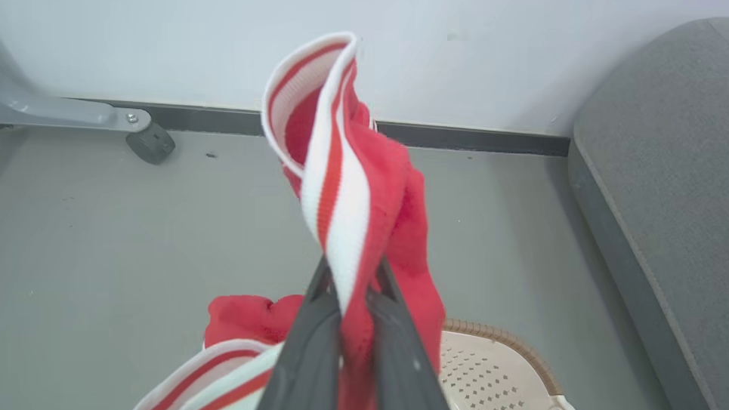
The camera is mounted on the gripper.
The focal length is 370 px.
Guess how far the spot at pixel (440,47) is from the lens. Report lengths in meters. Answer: 0.536m
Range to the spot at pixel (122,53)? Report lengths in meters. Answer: 0.498m
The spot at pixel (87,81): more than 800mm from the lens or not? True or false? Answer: false
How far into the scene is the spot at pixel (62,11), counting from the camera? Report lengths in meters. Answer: 0.445m
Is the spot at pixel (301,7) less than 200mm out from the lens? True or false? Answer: false
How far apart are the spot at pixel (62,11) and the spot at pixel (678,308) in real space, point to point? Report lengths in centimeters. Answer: 83.6cm
